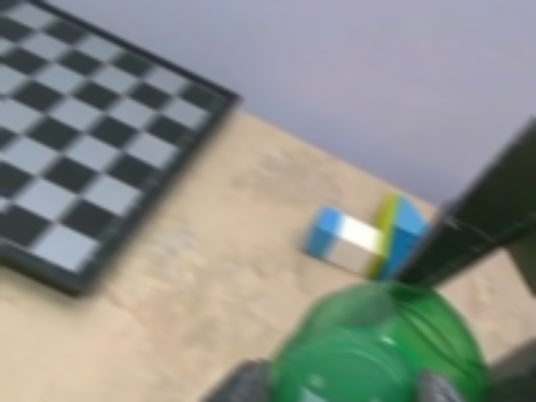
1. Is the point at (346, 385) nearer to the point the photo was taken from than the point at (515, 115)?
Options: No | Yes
Yes
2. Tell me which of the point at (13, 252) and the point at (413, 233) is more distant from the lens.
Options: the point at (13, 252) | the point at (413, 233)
the point at (413, 233)
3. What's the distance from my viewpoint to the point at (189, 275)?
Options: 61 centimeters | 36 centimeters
61 centimeters
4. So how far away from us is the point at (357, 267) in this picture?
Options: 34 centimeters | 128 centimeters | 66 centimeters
66 centimeters
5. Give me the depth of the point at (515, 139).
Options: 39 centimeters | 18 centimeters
18 centimeters
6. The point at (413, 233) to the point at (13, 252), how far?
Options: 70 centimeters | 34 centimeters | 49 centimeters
34 centimeters
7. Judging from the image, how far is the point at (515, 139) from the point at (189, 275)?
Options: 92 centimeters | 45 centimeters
45 centimeters
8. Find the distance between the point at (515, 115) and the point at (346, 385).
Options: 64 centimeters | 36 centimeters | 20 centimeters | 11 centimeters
64 centimeters
